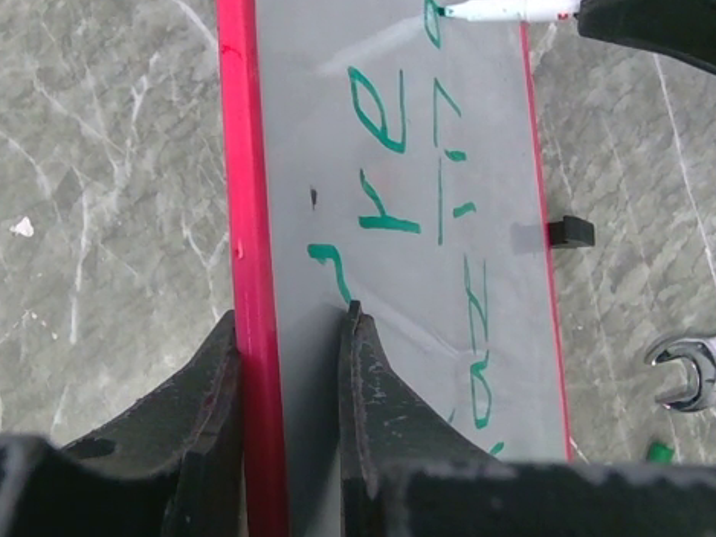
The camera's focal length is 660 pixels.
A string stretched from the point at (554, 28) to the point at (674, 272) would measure 16cm.
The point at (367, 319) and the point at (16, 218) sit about 29cm from each other.
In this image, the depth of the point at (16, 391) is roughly 35cm.
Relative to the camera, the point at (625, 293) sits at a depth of 39cm.
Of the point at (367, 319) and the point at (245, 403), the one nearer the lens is the point at (245, 403).
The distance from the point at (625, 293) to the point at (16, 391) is 35cm.
